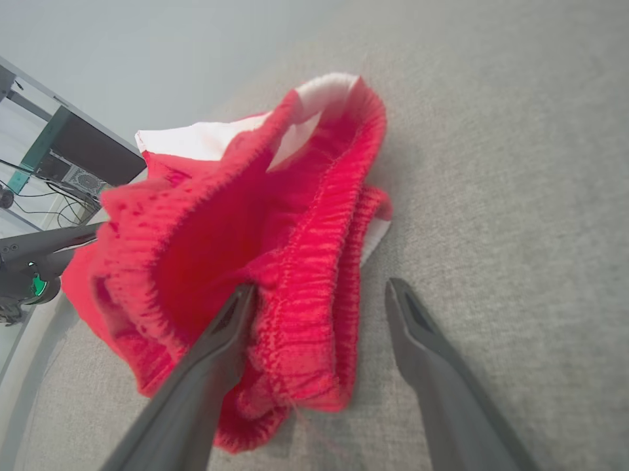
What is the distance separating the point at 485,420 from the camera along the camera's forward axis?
0.187ft

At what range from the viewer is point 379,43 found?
0.602 ft

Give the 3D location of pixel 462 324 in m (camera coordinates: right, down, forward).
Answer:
(0.040, 0.024, 0.084)

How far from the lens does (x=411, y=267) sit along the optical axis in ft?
0.33

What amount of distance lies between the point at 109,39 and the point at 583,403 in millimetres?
847

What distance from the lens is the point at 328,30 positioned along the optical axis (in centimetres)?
24.8

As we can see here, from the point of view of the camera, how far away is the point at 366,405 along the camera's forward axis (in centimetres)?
8.9

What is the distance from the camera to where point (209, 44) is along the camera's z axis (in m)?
0.63

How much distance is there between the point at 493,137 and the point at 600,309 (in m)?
0.06

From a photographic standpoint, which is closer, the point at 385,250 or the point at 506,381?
the point at 506,381

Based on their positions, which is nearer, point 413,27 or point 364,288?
point 364,288

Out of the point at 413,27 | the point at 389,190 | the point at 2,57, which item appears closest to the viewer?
the point at 389,190

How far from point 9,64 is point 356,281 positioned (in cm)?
97.8

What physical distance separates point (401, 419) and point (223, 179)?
3.26 inches

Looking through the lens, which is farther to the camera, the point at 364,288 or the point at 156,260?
the point at 364,288

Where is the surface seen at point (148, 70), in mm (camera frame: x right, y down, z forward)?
(-345, -343, 693)

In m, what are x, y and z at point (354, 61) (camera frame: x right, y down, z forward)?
(0.023, -0.099, 0.191)

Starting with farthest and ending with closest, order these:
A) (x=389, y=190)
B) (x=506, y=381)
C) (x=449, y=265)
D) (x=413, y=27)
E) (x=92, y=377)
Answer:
(x=92, y=377)
(x=413, y=27)
(x=389, y=190)
(x=449, y=265)
(x=506, y=381)

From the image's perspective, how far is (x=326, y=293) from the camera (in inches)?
3.58

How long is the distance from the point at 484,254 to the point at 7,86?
6.341 ft

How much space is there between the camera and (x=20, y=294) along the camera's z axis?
11.86 inches

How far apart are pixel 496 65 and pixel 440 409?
0.394 feet

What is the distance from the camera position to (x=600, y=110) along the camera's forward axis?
8.8cm
